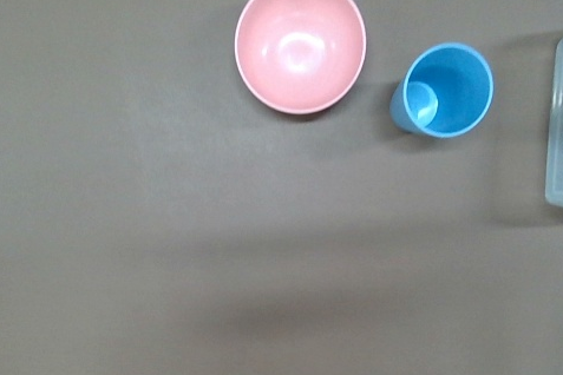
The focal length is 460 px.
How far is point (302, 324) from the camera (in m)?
0.572
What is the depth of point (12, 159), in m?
0.545
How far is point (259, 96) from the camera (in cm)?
47.2
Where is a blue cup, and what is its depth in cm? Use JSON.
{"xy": [442, 99], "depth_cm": 50.1}
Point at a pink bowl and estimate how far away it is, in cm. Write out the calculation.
Location: (300, 30)
Endpoints: (235, 44), (365, 44)
Span in pixels = 365 − 235 = 130 px
True span ≈ 13.3 cm
Distance from the camera = focal length × true span / span in pixels = 460 × 13.3 / 130 = 47.1 cm
